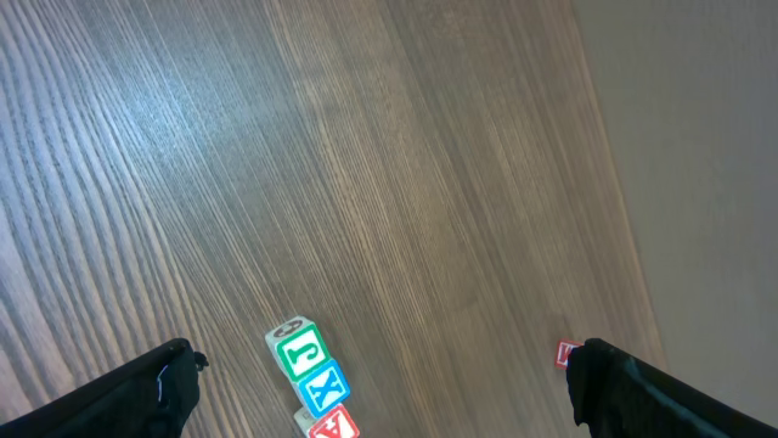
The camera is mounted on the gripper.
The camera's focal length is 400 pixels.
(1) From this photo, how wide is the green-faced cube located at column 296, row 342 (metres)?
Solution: That'd be about 0.032m.
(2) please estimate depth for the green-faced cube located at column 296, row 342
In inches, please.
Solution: Depth: 10.1in.
